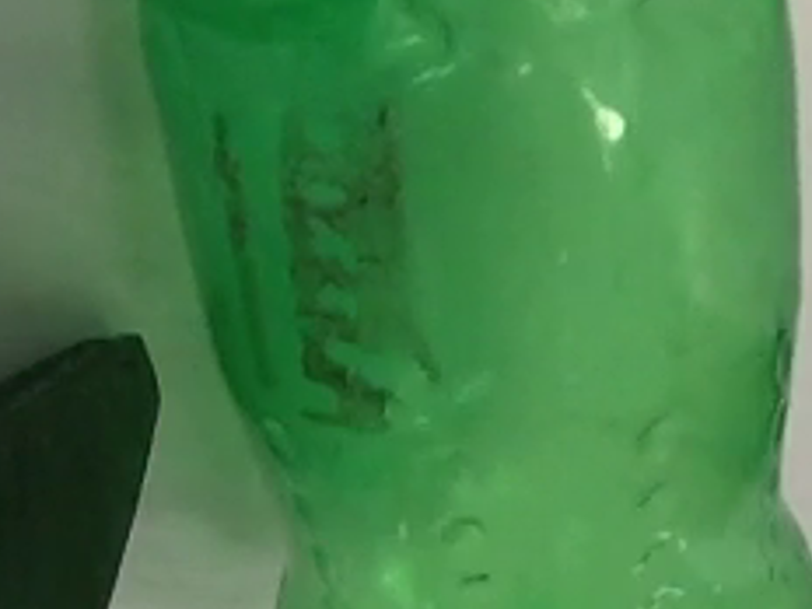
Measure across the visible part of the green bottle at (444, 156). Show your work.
Actual size ~ 5.9 cm
Opposite edges: (173, 171), (795, 137)
Size in the image = sqrt((795 - 173)**2 + (171 - 137)**2) = 623 px
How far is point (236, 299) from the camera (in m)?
0.123
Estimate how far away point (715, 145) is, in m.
0.125
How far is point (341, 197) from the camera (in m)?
0.114
